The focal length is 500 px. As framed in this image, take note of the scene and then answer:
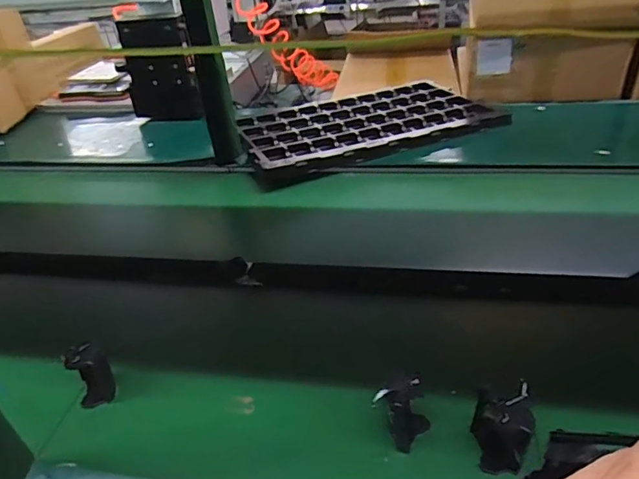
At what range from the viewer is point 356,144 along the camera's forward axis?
1.000 metres

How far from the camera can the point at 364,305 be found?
71.0 centimetres

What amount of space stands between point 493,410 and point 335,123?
817 millimetres

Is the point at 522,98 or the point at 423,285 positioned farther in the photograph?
the point at 522,98

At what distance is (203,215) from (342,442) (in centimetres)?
74.2

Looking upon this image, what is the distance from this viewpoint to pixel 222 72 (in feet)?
3.000

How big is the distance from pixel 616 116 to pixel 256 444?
1191 mm

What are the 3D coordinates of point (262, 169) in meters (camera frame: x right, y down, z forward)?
(-0.108, -0.133, 0.946)

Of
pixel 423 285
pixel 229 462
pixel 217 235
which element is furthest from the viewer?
pixel 217 235

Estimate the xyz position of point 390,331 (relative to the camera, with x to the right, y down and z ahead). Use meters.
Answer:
(0.100, 0.128, 0.692)

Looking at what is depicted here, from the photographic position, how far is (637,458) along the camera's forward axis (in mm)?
192

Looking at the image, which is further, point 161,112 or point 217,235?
point 161,112

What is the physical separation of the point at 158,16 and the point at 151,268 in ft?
2.253

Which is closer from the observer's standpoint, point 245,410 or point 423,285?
point 245,410

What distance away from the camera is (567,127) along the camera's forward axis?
1251mm

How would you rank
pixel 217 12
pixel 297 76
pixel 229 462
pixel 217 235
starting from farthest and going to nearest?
pixel 297 76
pixel 217 12
pixel 217 235
pixel 229 462

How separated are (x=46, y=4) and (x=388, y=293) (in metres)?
1.569

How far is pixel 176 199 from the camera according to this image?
1.045 metres

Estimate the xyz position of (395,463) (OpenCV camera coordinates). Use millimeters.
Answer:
(73, 217, 479)

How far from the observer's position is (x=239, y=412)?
21.23 inches

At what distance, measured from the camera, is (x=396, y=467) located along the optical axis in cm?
47.6

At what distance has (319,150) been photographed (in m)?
1.002

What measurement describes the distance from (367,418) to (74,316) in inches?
20.36
